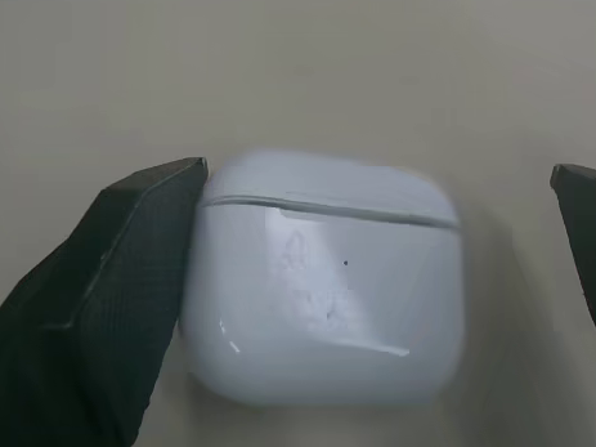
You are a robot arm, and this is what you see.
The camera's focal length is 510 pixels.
The estimated width of the small rounded white case at (328, 281) is 45 mm.
